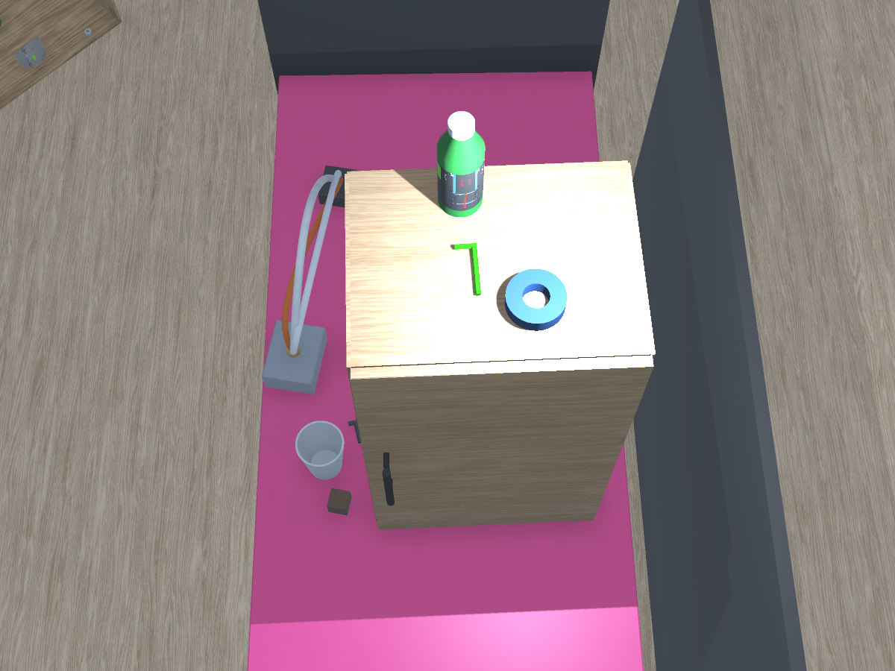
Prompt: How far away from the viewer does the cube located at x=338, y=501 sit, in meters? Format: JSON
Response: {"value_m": 1.86}

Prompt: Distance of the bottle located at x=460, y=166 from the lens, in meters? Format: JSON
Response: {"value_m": 1.32}

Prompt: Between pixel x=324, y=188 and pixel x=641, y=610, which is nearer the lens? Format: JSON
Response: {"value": "pixel x=324, y=188"}

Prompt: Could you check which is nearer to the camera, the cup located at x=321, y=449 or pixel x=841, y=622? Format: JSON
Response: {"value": "cup located at x=321, y=449"}

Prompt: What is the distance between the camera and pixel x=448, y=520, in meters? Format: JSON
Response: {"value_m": 1.84}

